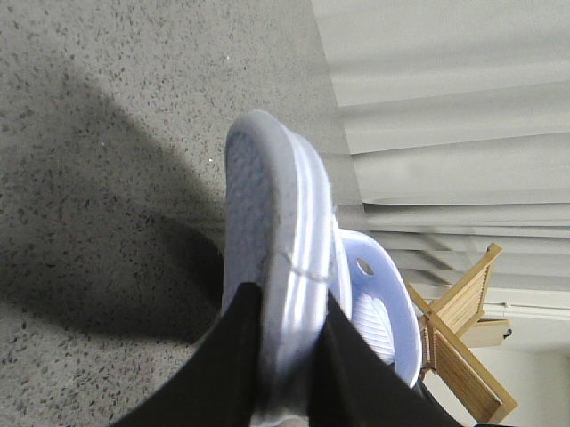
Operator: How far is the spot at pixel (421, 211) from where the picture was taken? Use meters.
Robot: 0.975
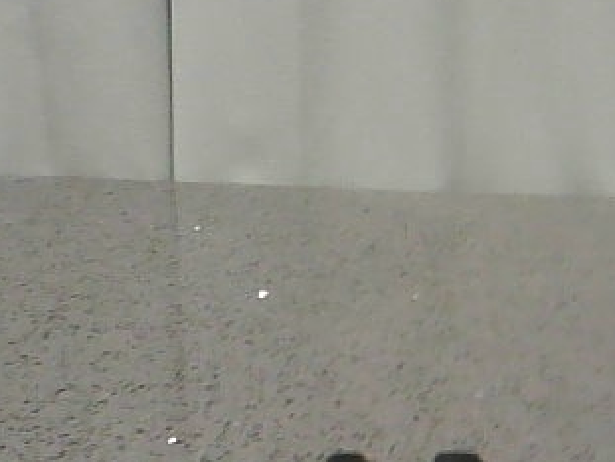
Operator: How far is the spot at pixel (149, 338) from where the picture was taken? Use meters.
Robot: 0.420
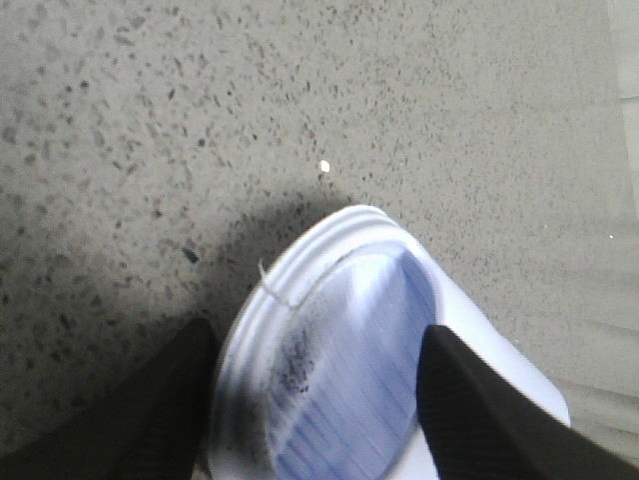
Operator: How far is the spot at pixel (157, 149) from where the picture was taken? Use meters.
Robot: 0.117
